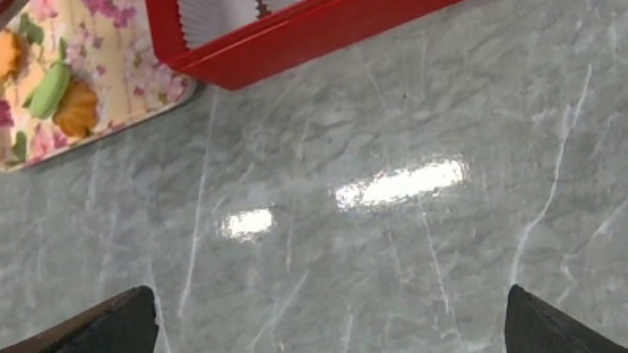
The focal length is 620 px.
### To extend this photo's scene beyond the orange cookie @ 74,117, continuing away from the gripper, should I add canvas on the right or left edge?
left

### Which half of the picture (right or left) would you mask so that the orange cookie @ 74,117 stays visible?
right

